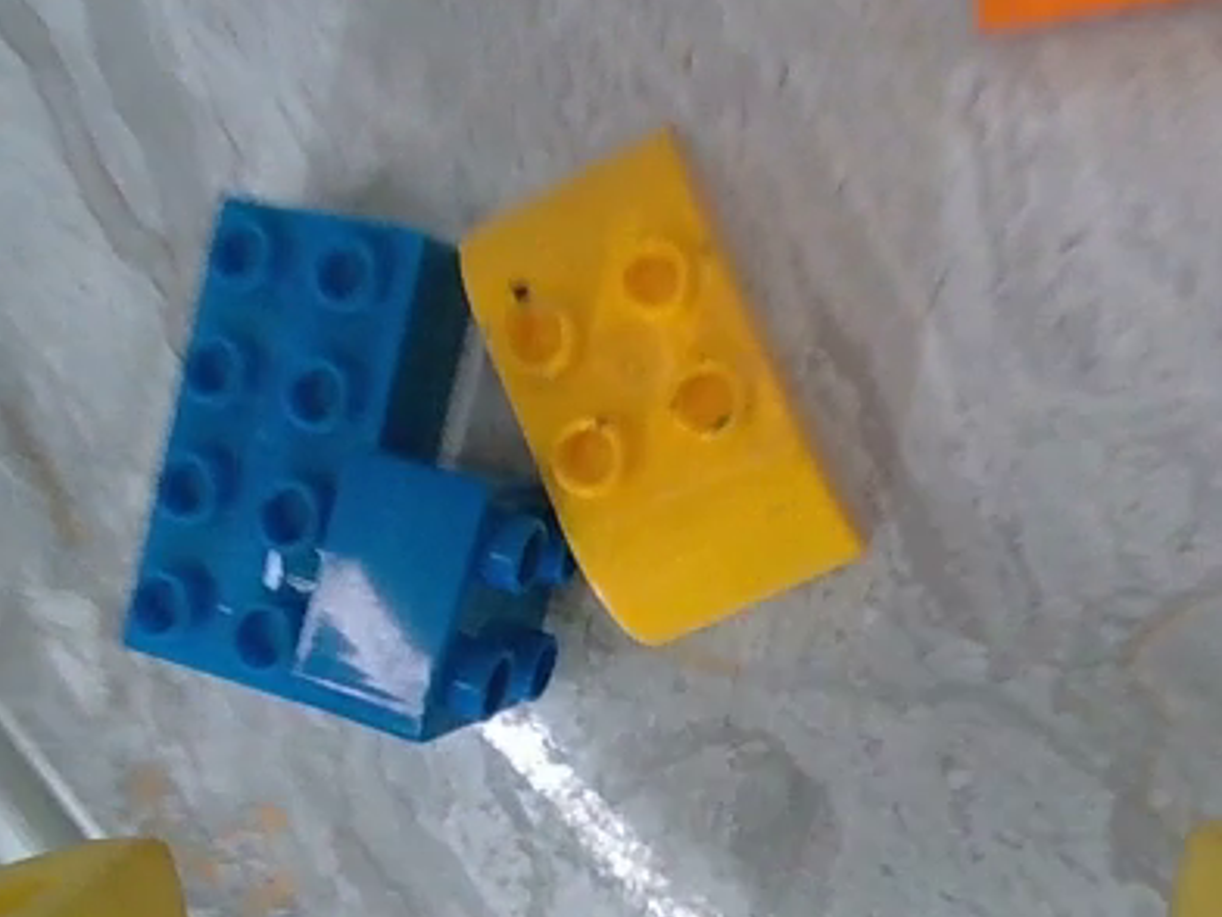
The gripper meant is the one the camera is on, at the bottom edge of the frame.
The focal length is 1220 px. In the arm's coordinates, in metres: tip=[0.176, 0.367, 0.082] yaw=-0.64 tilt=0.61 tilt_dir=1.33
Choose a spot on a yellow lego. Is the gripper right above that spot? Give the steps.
Yellow lego: at (699, 506)
Where the gripper would land: (814, 753)
Error right in the picture: about -0.009 m
Error up in the picture: about 0.032 m
Picture right, in the arm's axes = (cos(yaw), sin(yaw)) = (cos(-0.64), sin(-0.64)) = (0.802, -0.597)
Picture up, in the arm's axes = (-sin(yaw), cos(yaw)) = (0.597, 0.802)
Move = error right * picture right + error up * picture up = -0.009 * (0.802, -0.597) + 0.032 * (0.597, 0.802) = (0.012, 0.031) m
Target = tip + move = (0.176, 0.367) + (0.012, 0.031) = (0.188, 0.398) m
Length of the move = sqrt(0.012^2 + 0.031^2) = 0.033 m
Lined up (within 0.02 m)? 0.033 >= 0.02, so no
